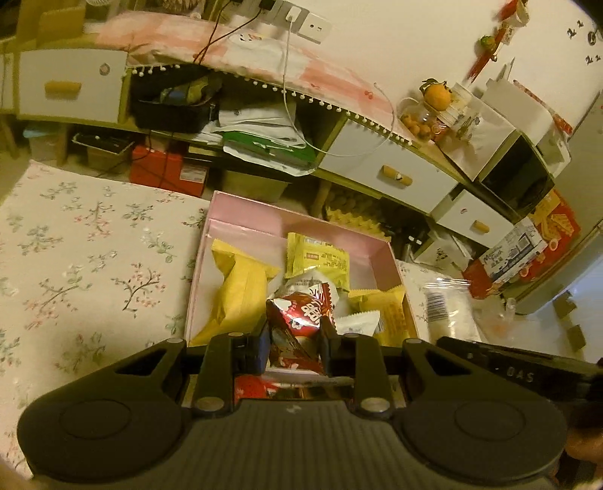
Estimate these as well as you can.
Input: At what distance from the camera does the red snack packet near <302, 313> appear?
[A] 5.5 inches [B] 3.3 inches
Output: [A] 5.5 inches
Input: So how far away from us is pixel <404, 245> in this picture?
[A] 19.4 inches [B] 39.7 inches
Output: [B] 39.7 inches
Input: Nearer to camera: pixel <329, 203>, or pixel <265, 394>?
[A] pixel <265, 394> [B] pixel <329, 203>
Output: [A] pixel <265, 394>
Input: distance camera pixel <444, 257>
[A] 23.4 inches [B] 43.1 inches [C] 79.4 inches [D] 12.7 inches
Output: [B] 43.1 inches
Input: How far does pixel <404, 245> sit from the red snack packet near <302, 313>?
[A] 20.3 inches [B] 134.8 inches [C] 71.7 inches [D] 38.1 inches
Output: [D] 38.1 inches
